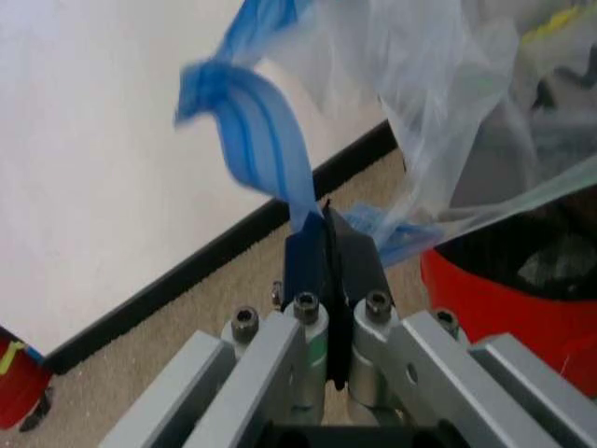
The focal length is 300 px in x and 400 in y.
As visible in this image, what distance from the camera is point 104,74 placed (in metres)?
0.438

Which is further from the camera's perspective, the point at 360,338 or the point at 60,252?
the point at 60,252

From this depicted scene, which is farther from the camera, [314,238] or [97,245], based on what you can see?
[97,245]

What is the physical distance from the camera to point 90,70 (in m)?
0.433

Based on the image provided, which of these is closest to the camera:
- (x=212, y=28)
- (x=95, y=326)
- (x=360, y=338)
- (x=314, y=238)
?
(x=360, y=338)

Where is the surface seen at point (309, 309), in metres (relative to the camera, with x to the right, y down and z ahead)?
(0.004, 0.019, 0.090)

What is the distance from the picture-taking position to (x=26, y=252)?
53.4 centimetres

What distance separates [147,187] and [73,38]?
18.9 cm

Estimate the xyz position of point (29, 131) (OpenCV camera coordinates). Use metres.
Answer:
(-0.401, -0.107, 0.451)

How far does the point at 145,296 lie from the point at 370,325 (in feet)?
2.088

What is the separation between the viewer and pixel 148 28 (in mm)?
426

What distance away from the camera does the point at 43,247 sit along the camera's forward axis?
536 mm

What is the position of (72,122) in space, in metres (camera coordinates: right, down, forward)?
(-0.342, -0.118, 0.457)

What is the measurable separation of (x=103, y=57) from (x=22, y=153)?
7.01 inches

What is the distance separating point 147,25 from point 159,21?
17 mm

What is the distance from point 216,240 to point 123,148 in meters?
0.203

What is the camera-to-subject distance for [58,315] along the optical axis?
0.607m

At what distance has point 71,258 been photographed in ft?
1.823

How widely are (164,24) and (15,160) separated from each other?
0.287m

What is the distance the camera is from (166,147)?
1.649ft

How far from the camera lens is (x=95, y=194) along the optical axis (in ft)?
1.684

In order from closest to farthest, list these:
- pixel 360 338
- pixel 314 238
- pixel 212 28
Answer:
pixel 360 338
pixel 314 238
pixel 212 28

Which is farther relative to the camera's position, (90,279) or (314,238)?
(90,279)
